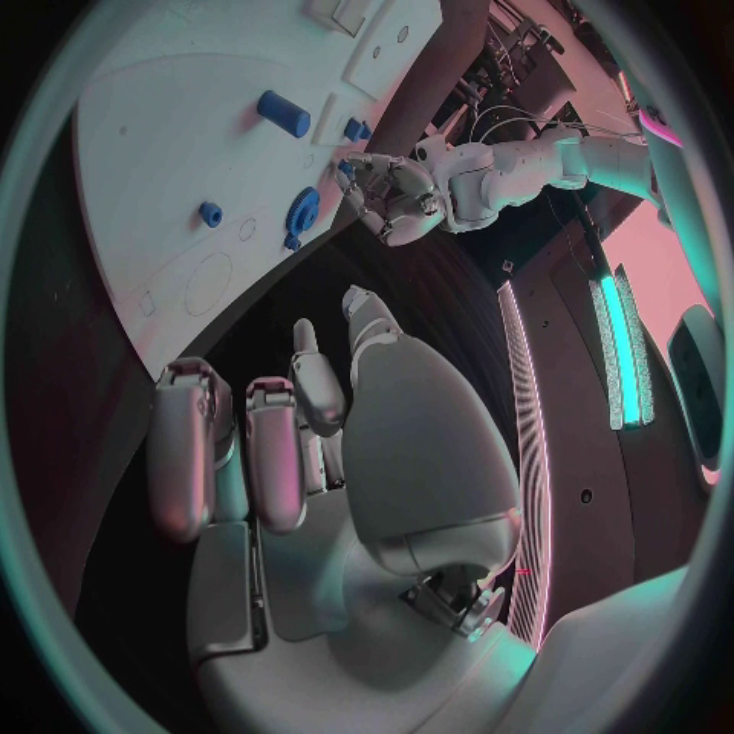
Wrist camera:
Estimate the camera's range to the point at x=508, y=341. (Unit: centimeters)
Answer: Roughly 209.6 cm.
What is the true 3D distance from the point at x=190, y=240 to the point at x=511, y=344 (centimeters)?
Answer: Roughly 272.0 cm.
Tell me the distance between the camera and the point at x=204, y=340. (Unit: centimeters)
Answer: Roughly 23.2 cm.
